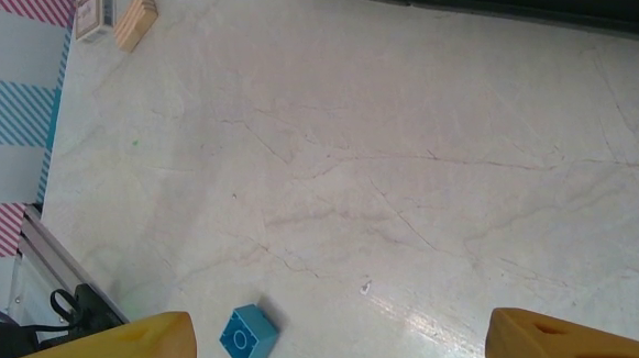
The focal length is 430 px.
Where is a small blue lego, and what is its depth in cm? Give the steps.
Location: (248, 337)
Endpoints: (231, 317), (265, 357)
Size in the image = sqrt((265 - 231)**2 + (357 - 317)**2) = 52 px
Real size ~ 3.8 cm
Distance = focal length * real size / size in the image = 430 * 3.8 / 52 = 31.4 cm
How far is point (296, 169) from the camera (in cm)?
30.7
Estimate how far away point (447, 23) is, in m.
0.242
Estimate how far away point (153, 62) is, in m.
0.429
